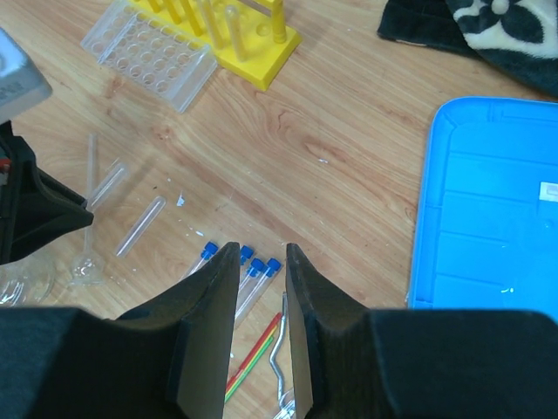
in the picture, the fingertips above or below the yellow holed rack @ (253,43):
below
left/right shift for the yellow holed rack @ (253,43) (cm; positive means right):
-2.0
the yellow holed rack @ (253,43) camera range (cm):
38.4
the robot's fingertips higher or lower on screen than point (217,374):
higher
